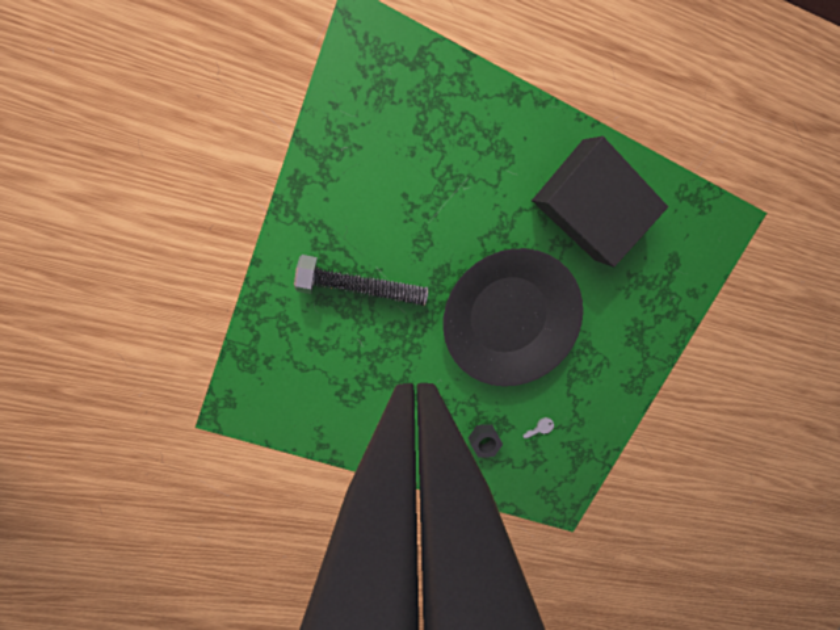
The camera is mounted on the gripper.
From the fingertips, the distance to the key comes to 39cm.
Ignoring sideways offset, the nut is ahead of the fingertips along the gripper's axis by 21cm.
To line the gripper up with the box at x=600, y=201, it needs to move 17cm right.
The forward distance from the fingertips along the approach axis to the box is 27cm.
